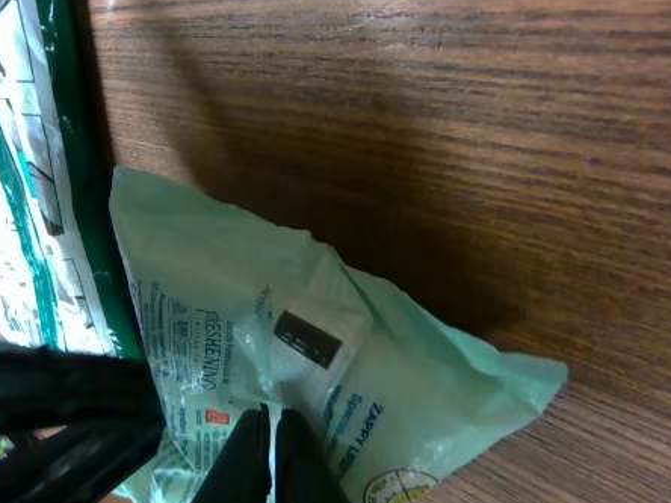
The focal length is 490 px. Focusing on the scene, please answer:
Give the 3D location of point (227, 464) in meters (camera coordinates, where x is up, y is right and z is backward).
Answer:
(-0.030, -0.015, -0.068)

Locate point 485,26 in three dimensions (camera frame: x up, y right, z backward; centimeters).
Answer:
(3.2, 2.1, -7.3)

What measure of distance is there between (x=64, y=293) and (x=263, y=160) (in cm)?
11.4

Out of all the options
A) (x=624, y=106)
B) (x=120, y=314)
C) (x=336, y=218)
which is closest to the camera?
(x=624, y=106)

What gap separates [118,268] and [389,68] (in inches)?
4.66

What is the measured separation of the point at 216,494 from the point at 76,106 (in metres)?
0.122

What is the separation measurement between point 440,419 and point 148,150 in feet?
0.340

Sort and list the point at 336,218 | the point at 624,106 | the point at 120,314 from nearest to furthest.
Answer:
the point at 624,106
the point at 336,218
the point at 120,314

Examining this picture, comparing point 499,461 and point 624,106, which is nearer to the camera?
point 624,106

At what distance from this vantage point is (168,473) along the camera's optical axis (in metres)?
0.122

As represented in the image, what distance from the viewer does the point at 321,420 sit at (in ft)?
0.284

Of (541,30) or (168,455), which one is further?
(168,455)

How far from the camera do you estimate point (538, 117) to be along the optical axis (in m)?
0.074

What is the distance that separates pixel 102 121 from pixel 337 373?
11.1 cm

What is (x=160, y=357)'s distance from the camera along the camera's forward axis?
97mm

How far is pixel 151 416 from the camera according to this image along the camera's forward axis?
12.1cm

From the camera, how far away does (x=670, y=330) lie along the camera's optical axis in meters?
0.076

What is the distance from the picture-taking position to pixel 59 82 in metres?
0.129

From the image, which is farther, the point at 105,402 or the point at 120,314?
the point at 120,314

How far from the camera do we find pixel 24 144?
0.452 feet

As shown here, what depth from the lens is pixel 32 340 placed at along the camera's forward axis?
230 mm

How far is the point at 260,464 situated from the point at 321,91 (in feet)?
0.215

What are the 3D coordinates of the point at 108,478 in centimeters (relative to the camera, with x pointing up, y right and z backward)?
(-5.9, -5.9, -11.9)
